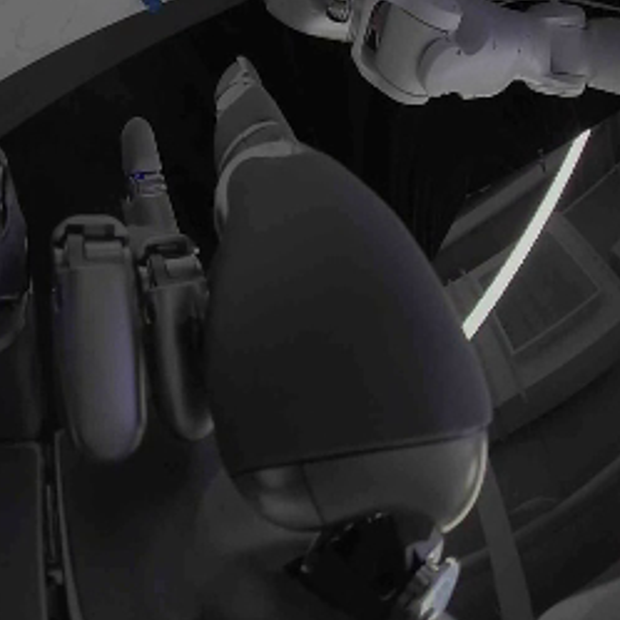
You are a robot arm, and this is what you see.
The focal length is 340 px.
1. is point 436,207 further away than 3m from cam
Nope.
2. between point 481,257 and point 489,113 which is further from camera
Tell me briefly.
Point 481,257, it's more distant.
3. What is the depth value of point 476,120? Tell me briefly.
Approximately 1.16m.
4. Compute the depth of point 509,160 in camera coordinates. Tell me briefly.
Roughly 1.26m.
